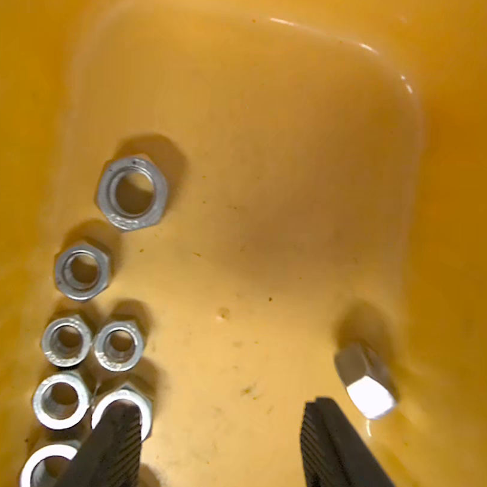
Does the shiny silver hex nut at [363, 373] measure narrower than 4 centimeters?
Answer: Yep
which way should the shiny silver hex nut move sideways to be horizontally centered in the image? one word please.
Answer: Left
